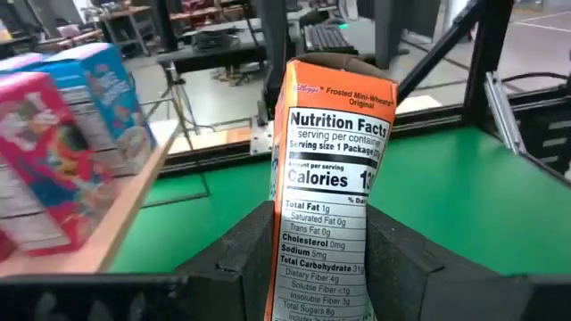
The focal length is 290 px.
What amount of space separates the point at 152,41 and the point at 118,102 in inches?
234.81

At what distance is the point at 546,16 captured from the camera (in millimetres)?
3788

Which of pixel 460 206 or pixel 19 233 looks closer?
pixel 19 233

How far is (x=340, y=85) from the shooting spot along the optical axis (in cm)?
9.0

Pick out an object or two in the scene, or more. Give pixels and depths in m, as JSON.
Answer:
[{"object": "orange box", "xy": [328, 178], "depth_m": 0.090}, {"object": "narrow nutrition panel", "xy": [335, 134], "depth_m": 0.090}]

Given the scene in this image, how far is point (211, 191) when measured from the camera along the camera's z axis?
0.51 meters

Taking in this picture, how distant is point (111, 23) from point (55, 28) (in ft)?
3.67

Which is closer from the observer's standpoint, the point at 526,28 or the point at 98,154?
the point at 98,154

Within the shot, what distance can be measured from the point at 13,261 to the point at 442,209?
1.520 feet

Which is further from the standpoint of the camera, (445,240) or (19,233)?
(445,240)

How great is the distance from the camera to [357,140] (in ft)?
0.30

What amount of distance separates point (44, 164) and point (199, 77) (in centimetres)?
420.1

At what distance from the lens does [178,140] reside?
666 millimetres

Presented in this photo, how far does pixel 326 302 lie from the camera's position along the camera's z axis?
9.0cm

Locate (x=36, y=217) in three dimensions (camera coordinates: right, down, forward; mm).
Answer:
(-178, 38, 202)

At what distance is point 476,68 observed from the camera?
20.09 inches

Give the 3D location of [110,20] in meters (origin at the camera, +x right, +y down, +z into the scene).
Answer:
(-2.920, -2.350, 4.695)

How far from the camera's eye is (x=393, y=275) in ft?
0.24
